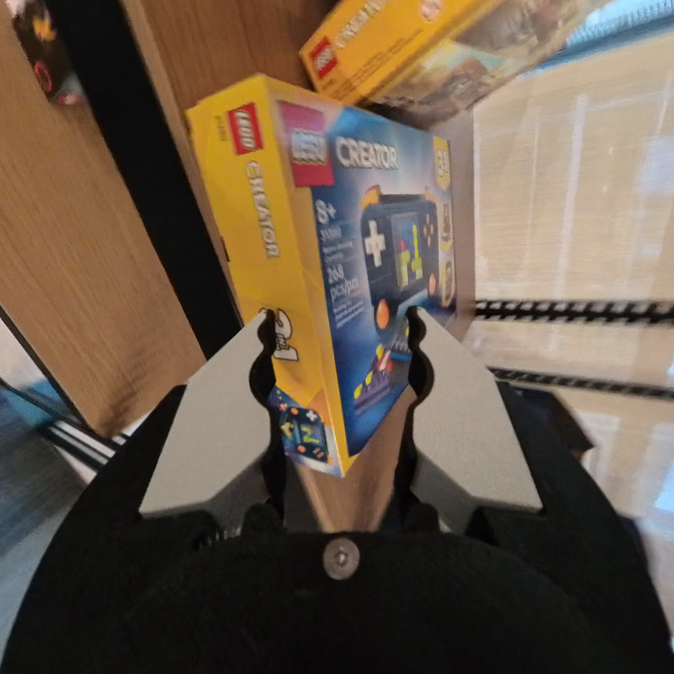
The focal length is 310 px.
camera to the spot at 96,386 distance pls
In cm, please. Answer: 56.4 cm
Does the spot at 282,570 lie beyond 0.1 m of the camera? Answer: No
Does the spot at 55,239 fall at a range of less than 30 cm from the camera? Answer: No
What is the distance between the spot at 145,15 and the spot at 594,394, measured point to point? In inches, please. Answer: 34.2 in
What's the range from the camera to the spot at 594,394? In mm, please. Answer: 666 mm
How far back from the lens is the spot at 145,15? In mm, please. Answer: 124 mm
